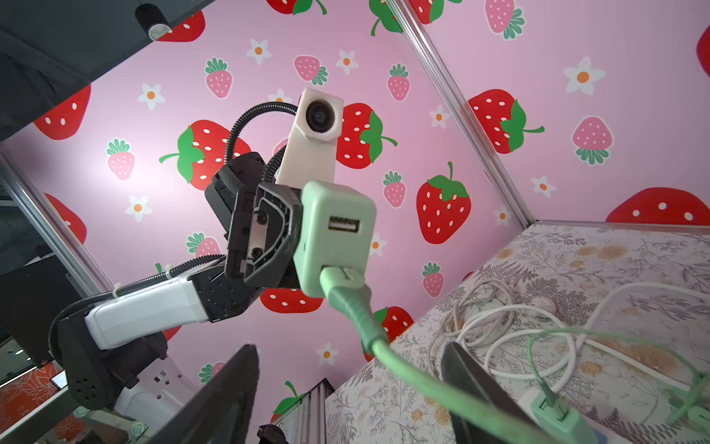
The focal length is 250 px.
Query: Distance and direction, both horizontal and vertical, from the gripper's aim to the mint green plug at pixel [560, 420]?
Result: 20.4 cm to the right / 18.5 cm down
Query: What two moves in the plane at right angles to the fingers would put the TCP in line with the power strip at pixel [600, 429]?
Result: 25.8 cm to the right / 21.0 cm down
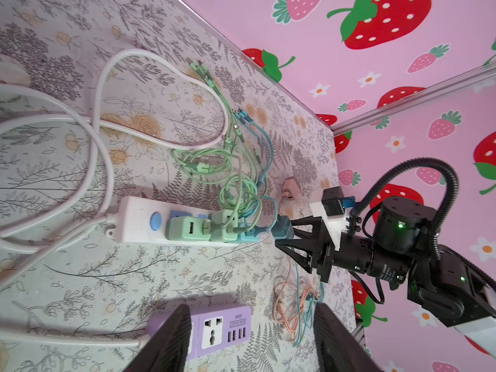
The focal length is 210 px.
Query: Distance and direction, both horizontal and vertical, from the gripper's aim to the purple power strip at pixel [222, 327]?
Result: 4.7 cm to the left / 20.6 cm down
